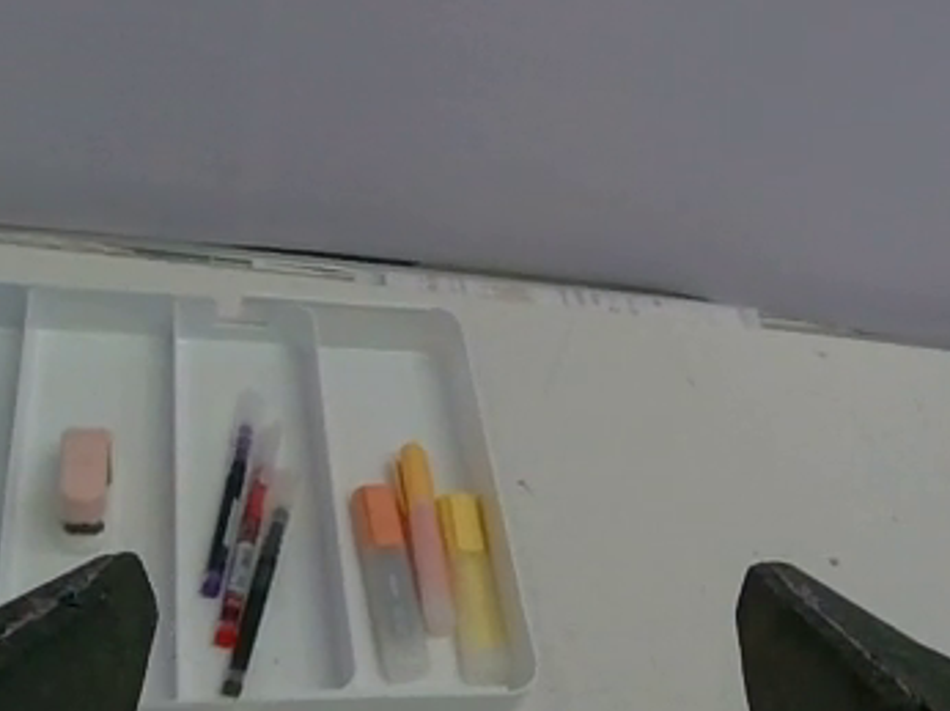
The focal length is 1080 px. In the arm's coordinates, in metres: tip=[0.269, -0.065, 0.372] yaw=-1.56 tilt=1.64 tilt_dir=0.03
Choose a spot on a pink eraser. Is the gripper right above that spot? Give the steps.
Pink eraser: at (89, 470)
Where the gripper would land: below the image
Gap right in the image ~ -0.105 m
Gap up in the image ~ 0.269 m
Image right, in the arm's axes = (cos(yaw), sin(yaw)) = (cos(-1.56), sin(-1.56)) = (0.011, -1.000)
Image up, in the arm's axes = (-sin(yaw), cos(yaw)) = (1.000, 0.011)
Move = gap right * image right + gap up * image up = -0.105 * (0.011, -1.000) + 0.269 * (1.000, 0.011) = (0.268, 0.108) m
Goal = tip + move = (0.269, -0.065) + (0.268, 0.108) = (0.537, 0.043) m
Distance to move = sqrt(0.268**2 + 0.108**2) = 0.289 m
Lined up (within 0.02 m)? 0.289 >= 0.02, so no
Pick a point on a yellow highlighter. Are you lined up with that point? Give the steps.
Yellow highlighter: at (484, 657)
Where the gripper would land: below the image
Gap right in the image ~ 0.105 m
Gap up in the image ~ 0.217 m
Image right, in the arm's axes = (cos(yaw), sin(yaw)) = (cos(-1.56), sin(-1.56)) = (0.011, -1.000)
Image up, in the arm's axes = (-sin(yaw), cos(yaw)) = (1.000, 0.011)
Move = gap right * image right + gap up * image up = 0.105 * (0.011, -1.000) + 0.217 * (1.000, 0.011) = (0.218, -0.103) m
Goal = tip + move = (0.269, -0.065) + (0.218, -0.103) = (0.487, -0.168) m
Distance to move = sqrt(0.218**2 + (-0.103)**2) = 0.241 m
Lined up (within 0.02 m)? 0.241 >= 0.02, so no
